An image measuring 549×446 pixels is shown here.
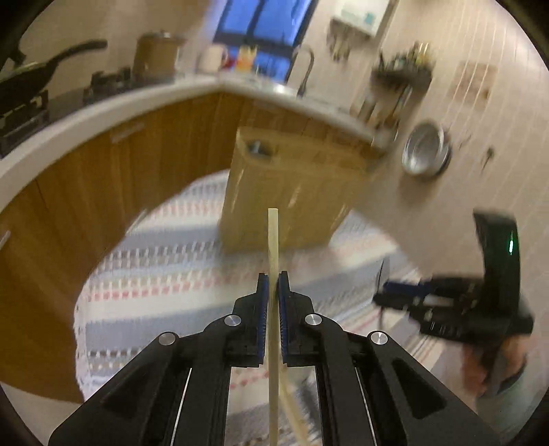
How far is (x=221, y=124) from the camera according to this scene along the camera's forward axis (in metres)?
1.11

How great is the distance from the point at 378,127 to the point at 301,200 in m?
1.29

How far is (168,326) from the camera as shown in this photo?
189mm

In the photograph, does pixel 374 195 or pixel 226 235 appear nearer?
pixel 226 235

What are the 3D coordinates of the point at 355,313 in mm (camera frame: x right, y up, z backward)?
(120, -126, -279)

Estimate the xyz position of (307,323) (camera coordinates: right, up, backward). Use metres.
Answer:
(0.013, -0.038, -0.078)

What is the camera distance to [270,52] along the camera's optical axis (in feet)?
4.08

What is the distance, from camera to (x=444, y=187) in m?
0.60

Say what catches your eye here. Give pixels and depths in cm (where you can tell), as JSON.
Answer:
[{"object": "wooden cutting board", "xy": [292, 192], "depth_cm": 23.2}, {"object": "pale wooden chopstick", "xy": [273, 237], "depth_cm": 13.2}, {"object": "kitchen counter", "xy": [103, 110]}, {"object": "striped cloth", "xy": [165, 261], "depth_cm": 24.1}, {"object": "metal bowl", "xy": [425, 149], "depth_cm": 73.8}]

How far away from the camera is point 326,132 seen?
1.08 metres

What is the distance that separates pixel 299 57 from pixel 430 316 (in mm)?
1759

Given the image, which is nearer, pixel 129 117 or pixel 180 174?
pixel 129 117

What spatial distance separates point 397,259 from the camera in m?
0.41

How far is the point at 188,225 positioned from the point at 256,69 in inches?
64.68

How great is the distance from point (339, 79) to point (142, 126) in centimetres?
148.0

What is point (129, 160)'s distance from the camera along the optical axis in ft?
1.59

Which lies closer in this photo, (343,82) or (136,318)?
(136,318)

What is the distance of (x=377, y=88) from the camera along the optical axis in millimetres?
1140
